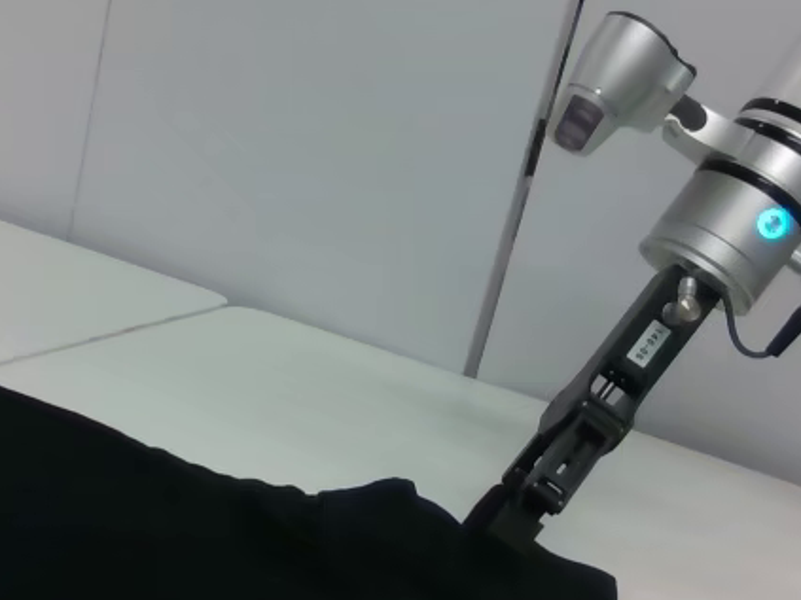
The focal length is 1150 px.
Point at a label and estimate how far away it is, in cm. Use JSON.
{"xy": [654, 339], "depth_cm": 50.5}
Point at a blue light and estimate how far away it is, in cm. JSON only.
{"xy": [775, 222], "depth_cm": 50.8}
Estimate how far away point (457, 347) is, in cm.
85.9
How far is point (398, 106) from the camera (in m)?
0.85
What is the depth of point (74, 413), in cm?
57.8
